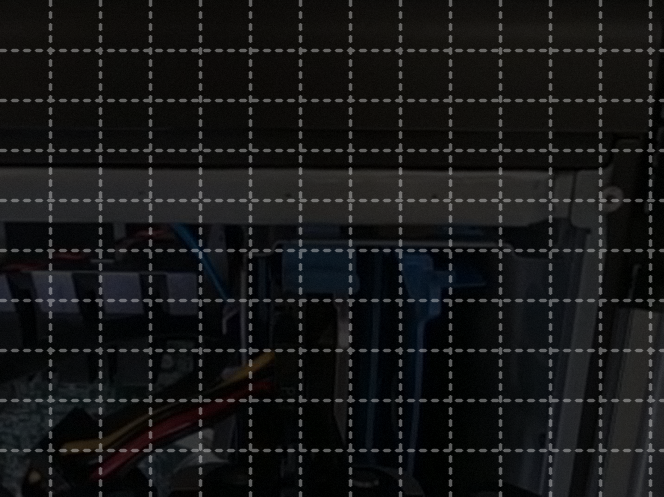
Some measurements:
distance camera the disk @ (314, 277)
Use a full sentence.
Relative to the camera, the disk @ (314, 277) sits at a depth of 15.7 cm.
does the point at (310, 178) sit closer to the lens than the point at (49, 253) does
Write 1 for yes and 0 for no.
1
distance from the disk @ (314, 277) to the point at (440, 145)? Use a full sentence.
Measured in 3D, the distance from the disk @ (314, 277) to the point at (440, 145) is 3.9 cm.
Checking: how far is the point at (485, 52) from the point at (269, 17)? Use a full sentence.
Measured point to point, the point at (485, 52) and the point at (269, 17) are 4.0 cm apart.
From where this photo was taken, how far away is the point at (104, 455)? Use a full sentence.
The range from the camera to the point at (104, 455) is 13.3 cm.
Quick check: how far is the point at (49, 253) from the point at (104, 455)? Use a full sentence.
distance from the point at (49, 253) to the point at (104, 455) is roughly 8.8 cm
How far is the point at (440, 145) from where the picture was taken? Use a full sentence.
The point at (440, 145) has a depth from the camera of 14.1 cm.
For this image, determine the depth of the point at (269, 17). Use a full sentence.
The point at (269, 17) lies at roughly 13.1 cm from the camera.
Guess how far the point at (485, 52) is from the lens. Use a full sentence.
Along the camera's viewing axis, the point at (485, 52) is 13.6 cm out.
